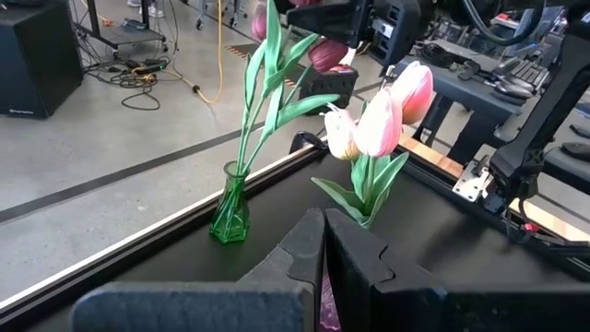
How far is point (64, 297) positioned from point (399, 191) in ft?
1.98

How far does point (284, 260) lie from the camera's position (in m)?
0.07

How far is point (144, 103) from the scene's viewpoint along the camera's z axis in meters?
2.23

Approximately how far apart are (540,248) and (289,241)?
0.74m

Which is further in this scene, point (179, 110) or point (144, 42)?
point (144, 42)

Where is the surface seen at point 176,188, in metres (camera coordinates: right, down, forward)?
(-0.669, 0.110, 1.646)

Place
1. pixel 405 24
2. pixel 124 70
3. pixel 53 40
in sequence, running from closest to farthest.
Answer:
1. pixel 405 24
2. pixel 53 40
3. pixel 124 70

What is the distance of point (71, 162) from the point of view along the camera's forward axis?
1.64m

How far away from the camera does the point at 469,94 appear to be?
907 mm

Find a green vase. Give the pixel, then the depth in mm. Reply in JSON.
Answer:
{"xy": [229, 214], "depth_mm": 455}

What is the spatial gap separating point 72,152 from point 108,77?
1.00m

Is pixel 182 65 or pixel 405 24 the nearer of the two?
pixel 405 24

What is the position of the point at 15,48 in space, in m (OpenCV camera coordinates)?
(-1.486, -0.633, 1.559)

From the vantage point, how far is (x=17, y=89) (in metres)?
1.70

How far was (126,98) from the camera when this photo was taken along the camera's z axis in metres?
2.24

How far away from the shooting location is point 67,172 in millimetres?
1580

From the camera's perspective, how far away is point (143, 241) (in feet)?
1.40

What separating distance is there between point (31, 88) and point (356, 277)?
231.0cm
